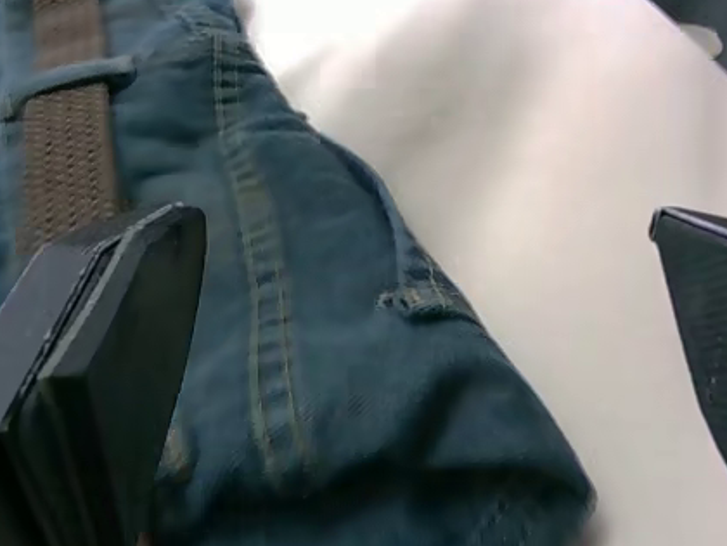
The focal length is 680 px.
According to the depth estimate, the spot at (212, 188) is 23.5 centimeters from the camera.
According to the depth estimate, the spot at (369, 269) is 20.1 centimeters from the camera.
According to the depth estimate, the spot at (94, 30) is 31.2 centimeters from the camera.
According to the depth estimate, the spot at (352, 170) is 23.7 centimeters from the camera.
